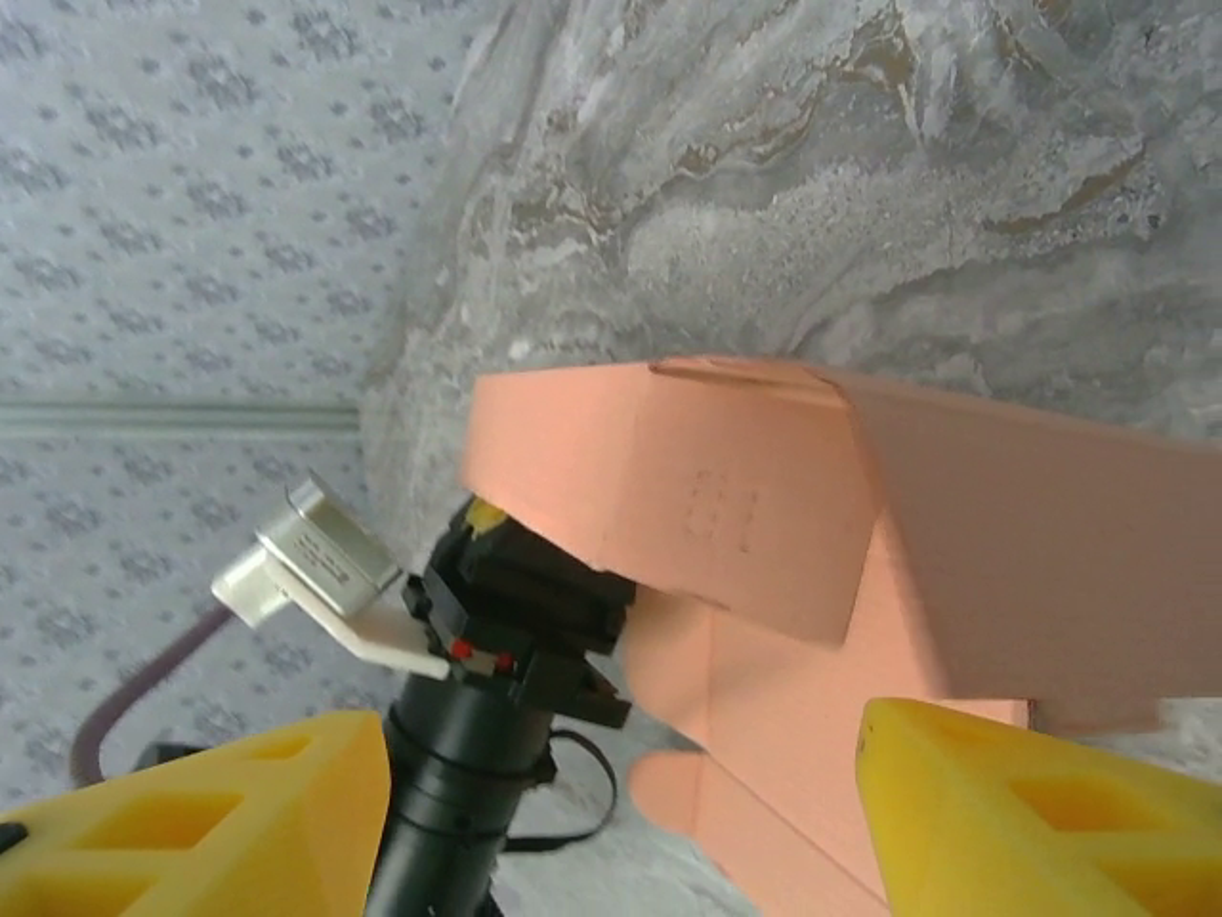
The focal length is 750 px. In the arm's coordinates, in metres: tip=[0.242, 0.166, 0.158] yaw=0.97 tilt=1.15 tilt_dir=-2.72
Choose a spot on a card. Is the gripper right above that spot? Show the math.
Card: at (764, 516)
Spot straight below the gripper: (1206, 628)
Offset right in the picture ≈ -0.012 m
Offset up in the picture ≈ 0.027 m
Picture right, in the arm's axes = (cos(yaw), sin(yaw)) = (cos(0.97), sin(0.97)) = (0.565, 0.825)
Picture up, in the arm's axes = (-sin(yaw), cos(yaw)) = (-0.825, 0.565)
Move = offset right · picture right + offset up · picture up = -0.012 · (0.565, 0.825) + 0.027 · (-0.825, 0.565) = (-0.029, 0.005) m
Target = tip + move = (0.242, 0.166) + (-0.029, 0.005) = (0.213, 0.171) m
Length of the move = √((-0.029)² + 0.005²) = 0.029 m
Lined up (within 0.02 m)? 0.029 ≥ 0.02, so no
